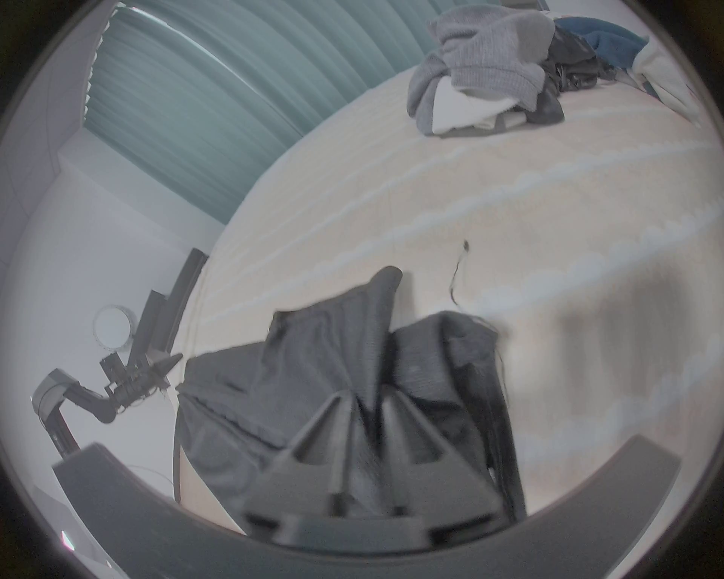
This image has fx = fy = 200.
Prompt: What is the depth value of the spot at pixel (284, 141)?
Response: The depth is 124.2 centimeters.

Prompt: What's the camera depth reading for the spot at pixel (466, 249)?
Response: Estimated at 11.5 centimeters.

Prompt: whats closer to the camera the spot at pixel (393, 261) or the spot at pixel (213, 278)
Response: The spot at pixel (393, 261), by the look of it.

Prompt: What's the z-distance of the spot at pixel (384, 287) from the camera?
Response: The depth is 13.2 centimeters.

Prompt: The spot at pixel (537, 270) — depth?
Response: Roughly 8.4 centimeters.

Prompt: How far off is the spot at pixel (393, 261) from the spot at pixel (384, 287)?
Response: 2.5 centimeters

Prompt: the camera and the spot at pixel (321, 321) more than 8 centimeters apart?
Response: yes

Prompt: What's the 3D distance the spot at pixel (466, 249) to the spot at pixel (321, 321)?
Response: 13.0 centimeters

